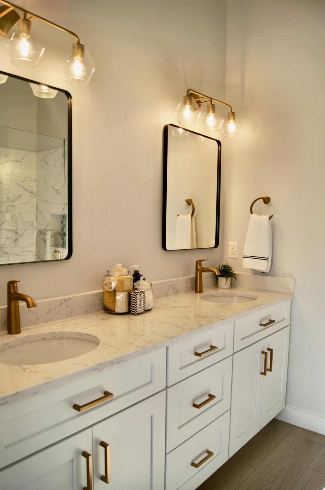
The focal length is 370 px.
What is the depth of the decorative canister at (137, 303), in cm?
185.7
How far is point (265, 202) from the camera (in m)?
2.519
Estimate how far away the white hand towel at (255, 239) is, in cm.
256.3
